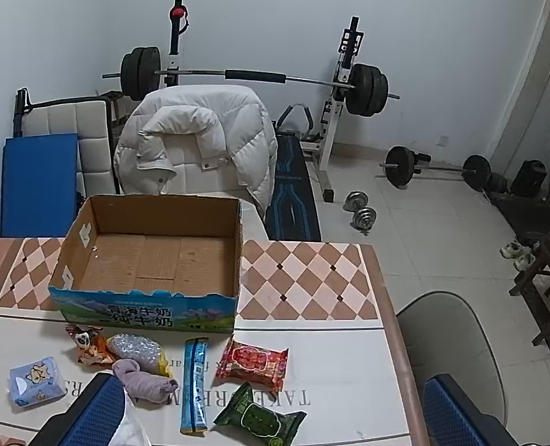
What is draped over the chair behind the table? A white puffy jacket is draped over the chair.
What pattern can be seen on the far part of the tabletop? It has a pattern of brown and pale diamonds.
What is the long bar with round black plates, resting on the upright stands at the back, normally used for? It is a barbell, normally used for lifting weights to build strength.
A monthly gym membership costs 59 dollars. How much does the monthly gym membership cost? It costs 59 dollars per month.
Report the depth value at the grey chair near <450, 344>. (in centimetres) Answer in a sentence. It's 55 centimeters away.
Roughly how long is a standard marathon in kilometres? About 42 kilometres
